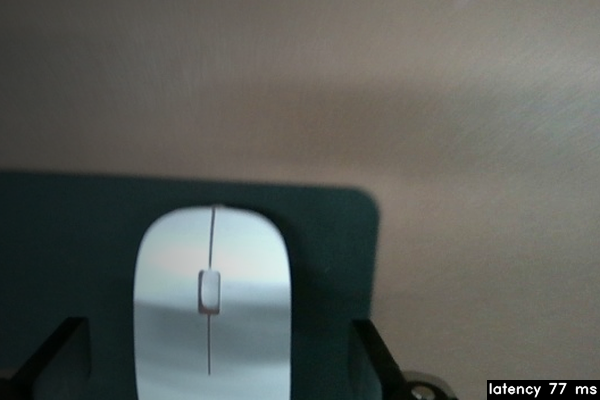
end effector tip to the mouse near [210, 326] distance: 1.3 cm
